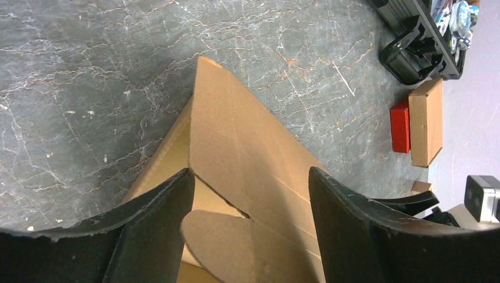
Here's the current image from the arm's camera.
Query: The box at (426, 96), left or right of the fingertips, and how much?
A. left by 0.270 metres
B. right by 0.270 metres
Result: B.
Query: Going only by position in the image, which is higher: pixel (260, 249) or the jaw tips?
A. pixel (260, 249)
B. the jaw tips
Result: B.
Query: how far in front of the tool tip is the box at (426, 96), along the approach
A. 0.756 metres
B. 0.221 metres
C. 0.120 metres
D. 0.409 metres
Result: B.
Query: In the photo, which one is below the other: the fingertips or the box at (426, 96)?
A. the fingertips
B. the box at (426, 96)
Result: A.
